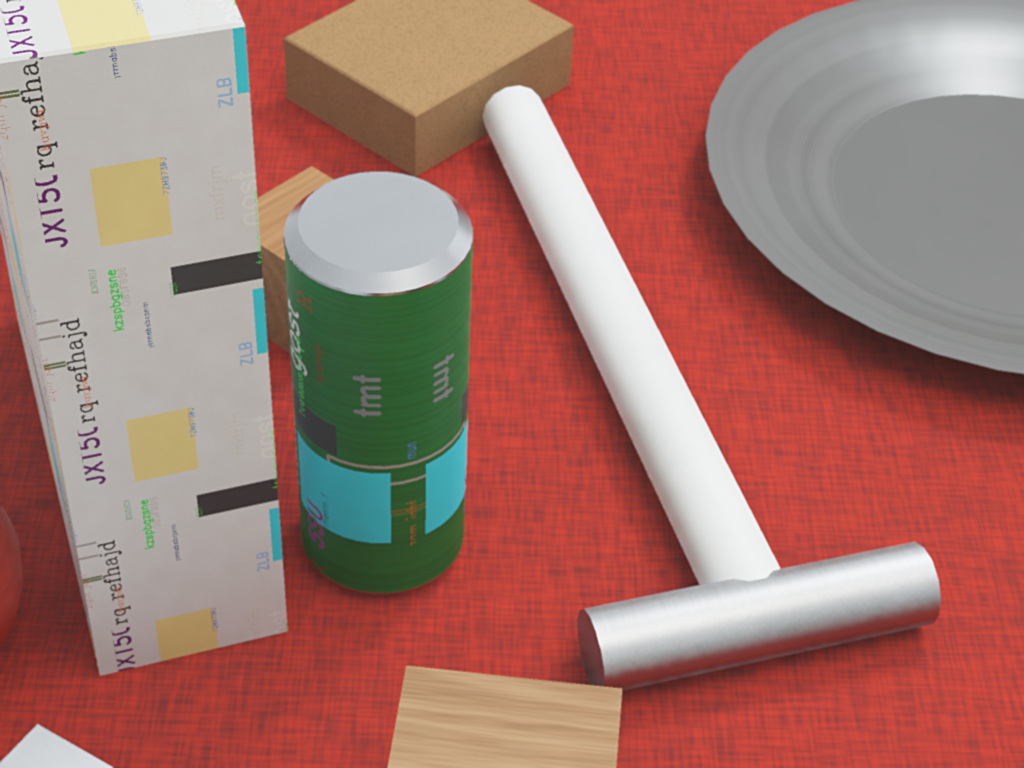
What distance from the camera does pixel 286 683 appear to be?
57.9 centimetres

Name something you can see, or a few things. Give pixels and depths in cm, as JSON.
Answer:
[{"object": "can", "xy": [380, 377], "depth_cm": 53.6}, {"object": "box", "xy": [423, 70], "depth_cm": 76.6}]

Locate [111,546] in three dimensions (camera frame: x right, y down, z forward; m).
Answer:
(-0.114, 0.046, 0.542)

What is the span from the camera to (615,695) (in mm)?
508

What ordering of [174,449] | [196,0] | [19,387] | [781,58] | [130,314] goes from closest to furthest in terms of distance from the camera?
[196,0] → [130,314] → [174,449] → [19,387] → [781,58]

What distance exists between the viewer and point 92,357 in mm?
493

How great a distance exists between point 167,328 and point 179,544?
8.3cm

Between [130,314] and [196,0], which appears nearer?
[196,0]

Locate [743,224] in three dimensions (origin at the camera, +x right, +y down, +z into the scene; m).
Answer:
(0.087, -0.060, 0.716)

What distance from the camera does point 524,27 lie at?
31.16 inches

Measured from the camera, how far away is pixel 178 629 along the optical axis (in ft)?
1.888

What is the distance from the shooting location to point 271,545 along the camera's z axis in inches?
22.20

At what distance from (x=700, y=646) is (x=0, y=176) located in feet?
0.802

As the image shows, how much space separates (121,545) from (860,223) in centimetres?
34.1

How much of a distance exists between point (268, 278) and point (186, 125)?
21.8 centimetres

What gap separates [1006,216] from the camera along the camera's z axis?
29.70 inches

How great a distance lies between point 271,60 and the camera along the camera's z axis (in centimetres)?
82.2

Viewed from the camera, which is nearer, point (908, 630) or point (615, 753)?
point (615, 753)
